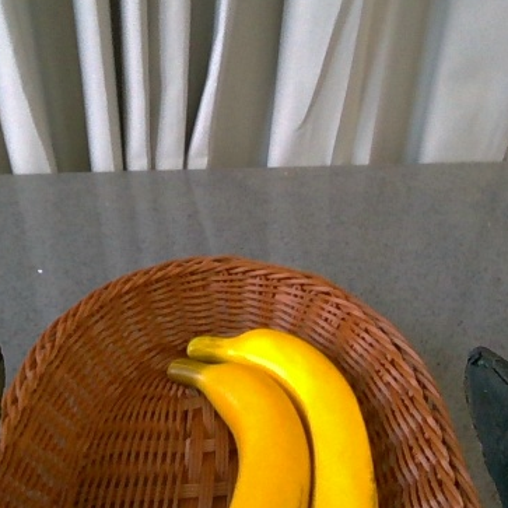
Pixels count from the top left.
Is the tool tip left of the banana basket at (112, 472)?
nope

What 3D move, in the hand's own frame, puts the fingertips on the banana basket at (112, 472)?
left: 5.3 cm, down: 21.5 cm, forward: 13.9 cm

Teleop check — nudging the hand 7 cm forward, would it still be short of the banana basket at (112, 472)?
yep

